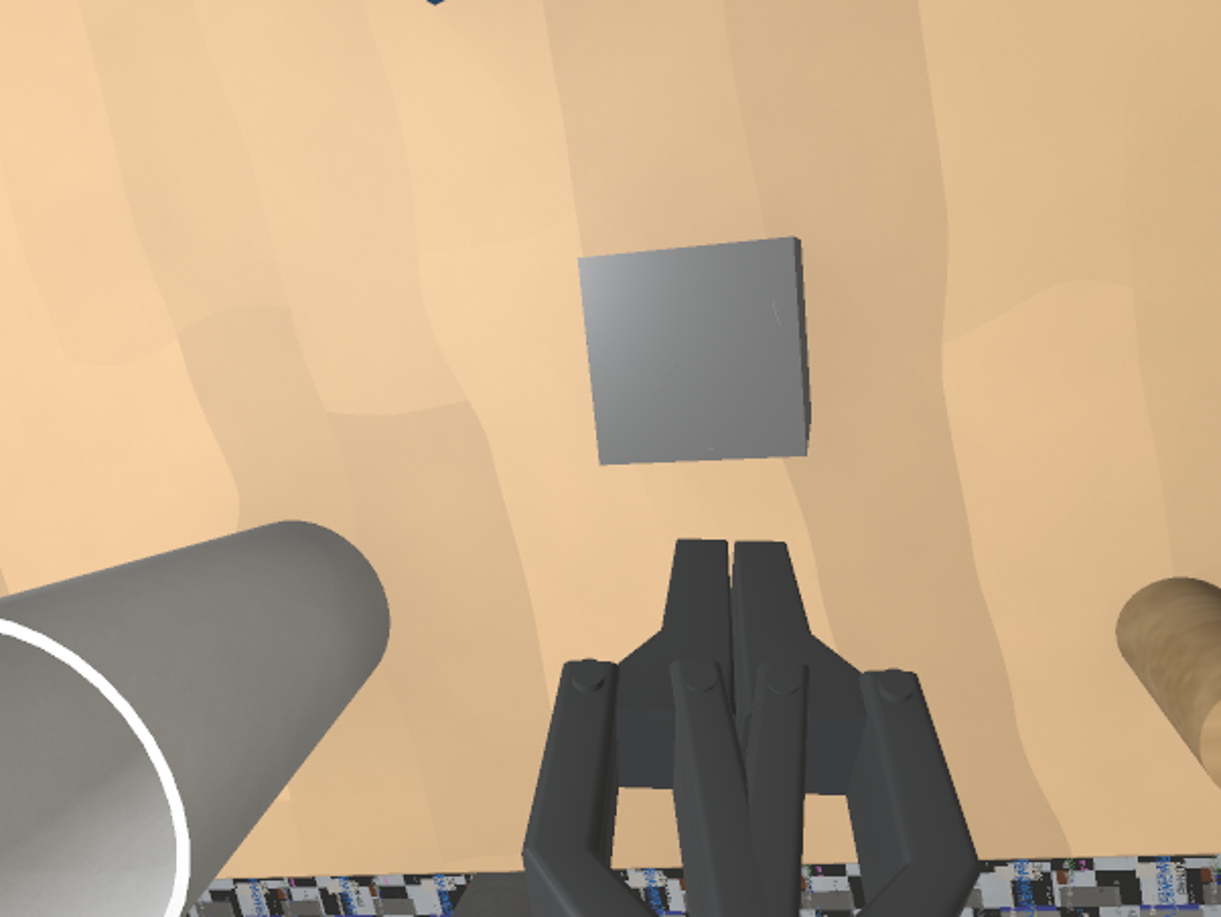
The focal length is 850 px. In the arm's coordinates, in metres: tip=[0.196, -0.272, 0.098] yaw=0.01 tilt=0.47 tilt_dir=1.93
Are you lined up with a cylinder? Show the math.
Cylinder: at (1219, 686)
Spot straight below the gripper: (767, 457)
Error right in the image ≈ 0.097 m
Error up in the image ≈ -0.030 m
Image right, in the arm's axes = (cos(yaw), sin(yaw)) = (cos(0.01), sin(0.01)) = (1.000, 0.010)
Image up, in the arm's axes = (-sin(yaw), cos(yaw)) = (-0.010, 1.000)
Move = error right * image right + error up * image up = 0.097 * (1.000, 0.010) + (-0.030) * (-0.010, 1.000) = (0.097, -0.029) m
New position = tip + move = (0.196, -0.272) + (0.097, -0.029) = (0.293, -0.301) m
Distance to move = sqrt(0.097^2 + (-0.029)^2) = 0.101 m
Lined up (within 0.02 m)? 0.101 >= 0.02, so no
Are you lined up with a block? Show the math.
Block: at (698, 351)
Spot straight below the gripper: (767, 457)
Error right in the image ≈ -0.013 m
Error up in the image ≈ 0.033 m
Image right, in the arm's axes = (cos(yaw), sin(yaw)) = (cos(0.01), sin(0.01)) = (1.000, 0.010)
Image up, in the arm's axes = (-sin(yaw), cos(yaw)) = (-0.010, 1.000)
Move = error right * image right + error up * image up = -0.013 * (1.000, 0.010) + 0.033 * (-0.010, 1.000) = (-0.013, 0.033) m
New position = tip + move = (0.196, -0.272) + (-0.013, 0.033) = (0.183, -0.239) m
Distance to move = sqrt((-0.013)^2 + 0.033^2) = 0.035 m
Lined up (within 0.02 m)? 0.035 >= 0.02, so no
